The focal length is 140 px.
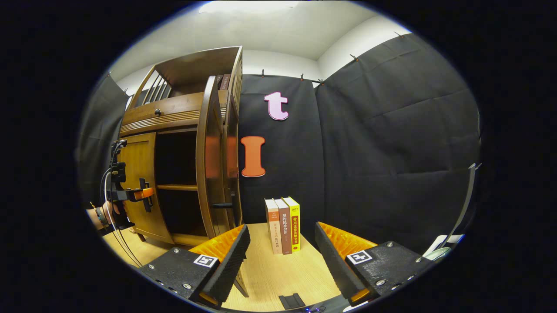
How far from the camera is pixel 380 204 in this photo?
614 mm

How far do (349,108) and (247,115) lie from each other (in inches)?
30.67

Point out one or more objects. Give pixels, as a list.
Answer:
- table (287, 269)

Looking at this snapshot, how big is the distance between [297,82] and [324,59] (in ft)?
4.28

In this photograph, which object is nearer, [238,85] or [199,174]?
[199,174]

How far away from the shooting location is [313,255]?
0.48 m

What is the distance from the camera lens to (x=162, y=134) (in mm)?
402

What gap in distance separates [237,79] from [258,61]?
1599 mm

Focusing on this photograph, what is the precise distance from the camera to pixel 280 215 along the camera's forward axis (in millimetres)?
505

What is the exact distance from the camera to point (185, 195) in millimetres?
748

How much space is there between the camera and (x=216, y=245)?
0.300 ft

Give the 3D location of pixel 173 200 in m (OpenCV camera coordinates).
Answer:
(-0.713, 0.312, 0.696)

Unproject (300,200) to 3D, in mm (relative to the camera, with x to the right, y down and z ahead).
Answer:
(160, 365, 1041)

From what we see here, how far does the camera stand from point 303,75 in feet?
4.03

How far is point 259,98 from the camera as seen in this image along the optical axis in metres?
1.06

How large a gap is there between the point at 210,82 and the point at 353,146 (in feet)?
3.03

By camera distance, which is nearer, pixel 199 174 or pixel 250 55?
pixel 199 174

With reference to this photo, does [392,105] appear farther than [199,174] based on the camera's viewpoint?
Yes
